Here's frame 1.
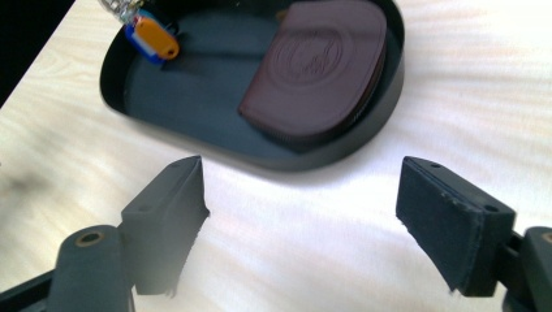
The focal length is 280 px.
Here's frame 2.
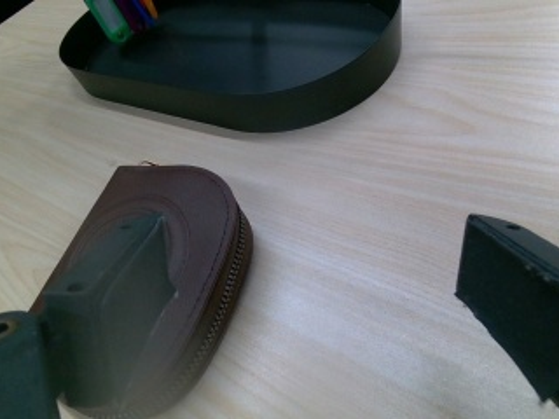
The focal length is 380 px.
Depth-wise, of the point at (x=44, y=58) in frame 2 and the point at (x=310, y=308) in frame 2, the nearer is the point at (x=310, y=308) in frame 2.
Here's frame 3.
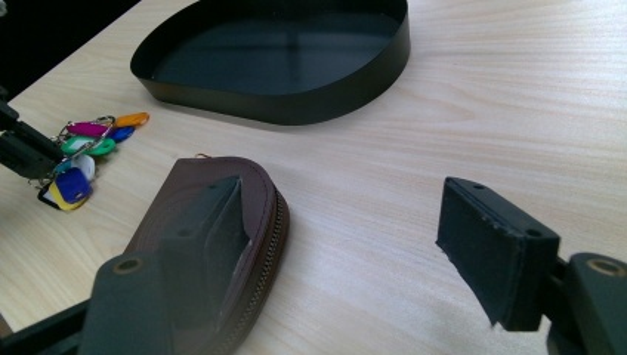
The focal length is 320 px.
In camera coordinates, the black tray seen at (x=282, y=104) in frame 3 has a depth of 22.3 cm.
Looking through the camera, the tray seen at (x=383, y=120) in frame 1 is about 17.8 cm away.
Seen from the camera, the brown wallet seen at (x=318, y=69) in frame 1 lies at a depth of 18.4 cm.
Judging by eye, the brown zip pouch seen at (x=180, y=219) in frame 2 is 16.5 cm from the camera.
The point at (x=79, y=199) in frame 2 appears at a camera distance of 24.2 cm.
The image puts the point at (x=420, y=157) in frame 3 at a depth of 18.7 cm.
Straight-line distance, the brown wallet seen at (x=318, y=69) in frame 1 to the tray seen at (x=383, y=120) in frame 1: 5.3 cm.
